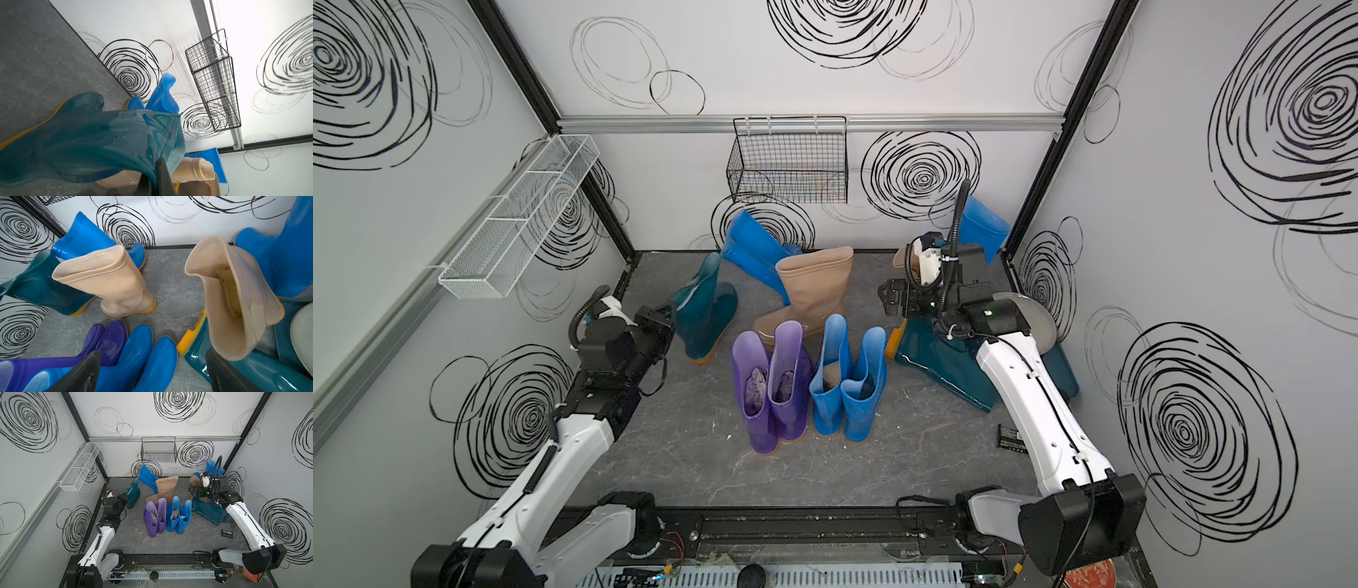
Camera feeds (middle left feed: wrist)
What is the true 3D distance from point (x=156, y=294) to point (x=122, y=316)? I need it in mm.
Approx. 161 millimetres.

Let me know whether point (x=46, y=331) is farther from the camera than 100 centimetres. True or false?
False.

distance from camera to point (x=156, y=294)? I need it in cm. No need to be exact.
Approx. 44 centimetres.

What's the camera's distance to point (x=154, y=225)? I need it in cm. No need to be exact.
Approx. 48 centimetres.

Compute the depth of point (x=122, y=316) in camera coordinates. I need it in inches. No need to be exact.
Approx. 17 inches.

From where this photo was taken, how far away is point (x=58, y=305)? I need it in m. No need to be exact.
Approx. 0.39 metres.

